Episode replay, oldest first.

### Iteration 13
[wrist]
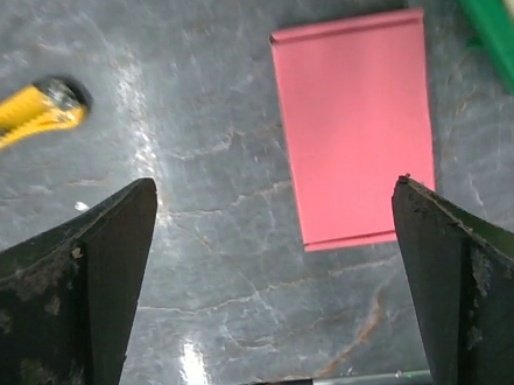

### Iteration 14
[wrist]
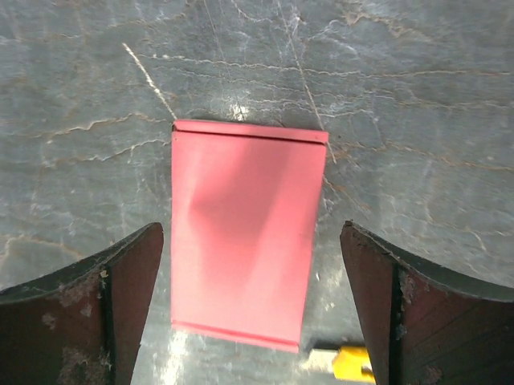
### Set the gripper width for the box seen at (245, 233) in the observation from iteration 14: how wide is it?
3.1 inches

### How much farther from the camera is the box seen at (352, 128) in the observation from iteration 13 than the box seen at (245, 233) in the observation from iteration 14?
3.2 inches

